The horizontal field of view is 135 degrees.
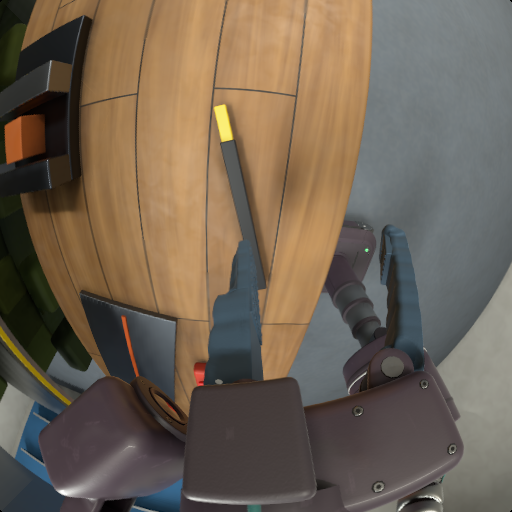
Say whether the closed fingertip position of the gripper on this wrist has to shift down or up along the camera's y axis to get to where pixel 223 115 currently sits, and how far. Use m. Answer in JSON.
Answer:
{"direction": "up", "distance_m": 0.159}

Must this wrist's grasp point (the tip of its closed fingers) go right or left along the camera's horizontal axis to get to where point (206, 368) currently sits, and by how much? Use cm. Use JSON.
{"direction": "left", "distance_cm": 2.0}

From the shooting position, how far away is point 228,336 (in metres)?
0.10

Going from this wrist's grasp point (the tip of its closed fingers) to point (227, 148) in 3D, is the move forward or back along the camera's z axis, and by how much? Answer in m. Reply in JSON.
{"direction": "forward", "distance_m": 0.023}

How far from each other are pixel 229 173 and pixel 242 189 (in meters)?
0.03

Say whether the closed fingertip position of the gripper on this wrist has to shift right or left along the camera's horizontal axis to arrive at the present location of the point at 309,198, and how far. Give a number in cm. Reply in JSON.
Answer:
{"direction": "right", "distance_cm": 7.5}

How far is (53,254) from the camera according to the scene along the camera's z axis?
299mm

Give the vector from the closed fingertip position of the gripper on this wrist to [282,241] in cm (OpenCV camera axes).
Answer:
(4.1, -2.0, 11.0)

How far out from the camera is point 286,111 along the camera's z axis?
0.22 metres

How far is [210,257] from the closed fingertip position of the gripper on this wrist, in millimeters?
135

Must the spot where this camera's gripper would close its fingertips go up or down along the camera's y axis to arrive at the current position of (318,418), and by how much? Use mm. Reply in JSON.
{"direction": "down", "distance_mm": 54}

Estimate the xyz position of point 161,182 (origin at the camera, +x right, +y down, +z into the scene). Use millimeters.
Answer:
(-125, -97, 258)

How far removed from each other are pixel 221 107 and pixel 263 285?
25.3 cm

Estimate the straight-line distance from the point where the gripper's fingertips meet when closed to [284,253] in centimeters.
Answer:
12.8

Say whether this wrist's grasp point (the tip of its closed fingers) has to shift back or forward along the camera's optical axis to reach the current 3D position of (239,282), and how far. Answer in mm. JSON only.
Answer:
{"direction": "back", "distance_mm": 62}

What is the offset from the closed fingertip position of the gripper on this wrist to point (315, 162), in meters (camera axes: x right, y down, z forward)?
(0.079, -0.120, 0.052)

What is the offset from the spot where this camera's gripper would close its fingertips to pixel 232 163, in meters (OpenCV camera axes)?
(-0.025, -0.107, 0.033)

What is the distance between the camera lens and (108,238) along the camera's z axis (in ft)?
0.96

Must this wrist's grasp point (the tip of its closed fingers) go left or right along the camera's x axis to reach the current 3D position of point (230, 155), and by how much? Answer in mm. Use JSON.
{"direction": "left", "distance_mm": 27}
